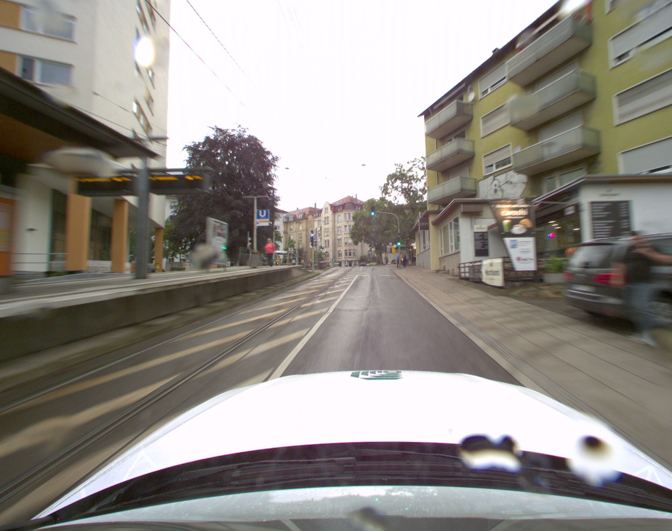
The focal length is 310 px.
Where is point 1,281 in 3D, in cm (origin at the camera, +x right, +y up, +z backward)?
(-580, -26, -625)

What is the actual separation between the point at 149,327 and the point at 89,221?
1560 cm

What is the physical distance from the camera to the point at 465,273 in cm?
1508

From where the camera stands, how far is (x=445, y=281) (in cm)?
1508

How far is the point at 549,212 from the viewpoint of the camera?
12748mm

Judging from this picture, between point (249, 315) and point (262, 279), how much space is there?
7189 millimetres

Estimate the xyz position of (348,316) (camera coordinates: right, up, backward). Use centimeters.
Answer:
(34, -119, -750)

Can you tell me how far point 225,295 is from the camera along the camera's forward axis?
11213 millimetres

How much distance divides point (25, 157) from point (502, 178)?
2105 cm

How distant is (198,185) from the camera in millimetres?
9552

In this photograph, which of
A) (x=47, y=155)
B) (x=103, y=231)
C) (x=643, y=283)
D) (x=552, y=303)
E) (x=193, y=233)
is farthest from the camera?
(x=193, y=233)

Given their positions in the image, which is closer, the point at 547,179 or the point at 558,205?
the point at 558,205

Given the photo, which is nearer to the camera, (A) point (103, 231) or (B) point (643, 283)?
(B) point (643, 283)

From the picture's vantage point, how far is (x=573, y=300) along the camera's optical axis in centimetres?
571

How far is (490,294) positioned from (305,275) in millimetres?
14487

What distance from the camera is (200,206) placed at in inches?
1516

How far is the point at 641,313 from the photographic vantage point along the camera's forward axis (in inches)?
171

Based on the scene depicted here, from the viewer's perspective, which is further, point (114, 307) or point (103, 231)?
point (103, 231)

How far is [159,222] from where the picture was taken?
34.7 metres

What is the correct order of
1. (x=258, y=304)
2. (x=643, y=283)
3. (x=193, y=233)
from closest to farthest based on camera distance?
(x=643, y=283) → (x=258, y=304) → (x=193, y=233)

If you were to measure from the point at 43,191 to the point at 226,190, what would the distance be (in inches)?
765

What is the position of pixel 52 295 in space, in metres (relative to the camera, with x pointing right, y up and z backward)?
(-3.93, -0.40, -4.92)

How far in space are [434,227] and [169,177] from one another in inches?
783
